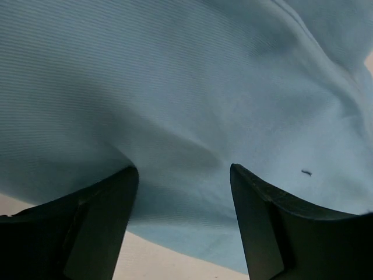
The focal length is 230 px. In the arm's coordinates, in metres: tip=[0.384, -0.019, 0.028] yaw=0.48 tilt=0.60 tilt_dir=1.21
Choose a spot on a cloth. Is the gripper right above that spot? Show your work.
Cloth: pixel (192, 87)
Spot straight below the gripper: (175, 162)
Error right in the picture ≈ 0.013 m
Error up in the picture ≈ 0.049 m
Picture right, in the arm's axes = (cos(yaw), sin(yaw)) = (cos(0.48), sin(0.48)) = (0.887, 0.462)
Picture up, in the arm's axes = (-sin(yaw), cos(yaw)) = (-0.462, 0.887)
Move = error right * picture right + error up * picture up = 0.013 * (0.887, 0.462) + 0.049 * (-0.462, 0.887) = (-0.011, 0.049) m
Target = tip + move = (0.384, -0.019) + (-0.011, 0.049) = (0.373, 0.030) m
Length of the move = sqrt((-0.011)^2 + 0.049^2) = 0.050 m
Lined up (within 0.02 m)? 0.050 >= 0.02, so no
